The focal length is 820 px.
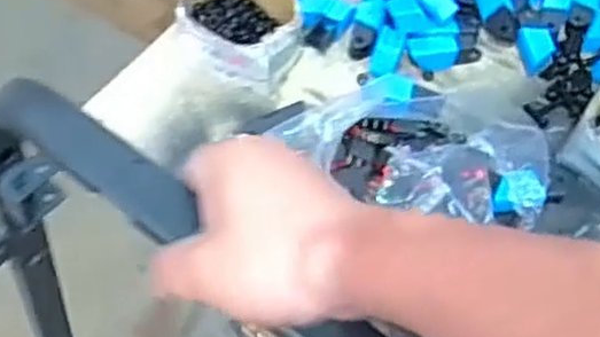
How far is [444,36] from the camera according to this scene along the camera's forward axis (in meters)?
0.927

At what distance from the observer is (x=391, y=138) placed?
841mm

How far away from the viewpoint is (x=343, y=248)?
350mm

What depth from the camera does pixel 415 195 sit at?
74.7 cm

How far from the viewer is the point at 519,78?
0.933 metres

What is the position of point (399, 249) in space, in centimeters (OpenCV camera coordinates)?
(4.2, 3.4, 34.3)

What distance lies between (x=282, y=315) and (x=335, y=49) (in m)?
0.623

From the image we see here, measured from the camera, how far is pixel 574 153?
0.832 m

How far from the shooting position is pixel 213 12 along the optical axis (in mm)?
923

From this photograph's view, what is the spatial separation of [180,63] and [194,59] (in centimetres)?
1.7

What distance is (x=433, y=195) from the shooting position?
2.483ft

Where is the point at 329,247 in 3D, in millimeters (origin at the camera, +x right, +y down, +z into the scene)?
(13, 33, 351)

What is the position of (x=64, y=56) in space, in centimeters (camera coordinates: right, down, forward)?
(-57.6, -27.7, 204.1)

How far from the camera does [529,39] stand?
0.958 m

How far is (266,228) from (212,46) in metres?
0.535

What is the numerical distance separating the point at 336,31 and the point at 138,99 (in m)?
0.242

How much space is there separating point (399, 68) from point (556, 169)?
21.2 centimetres

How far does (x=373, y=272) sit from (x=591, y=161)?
1.779ft
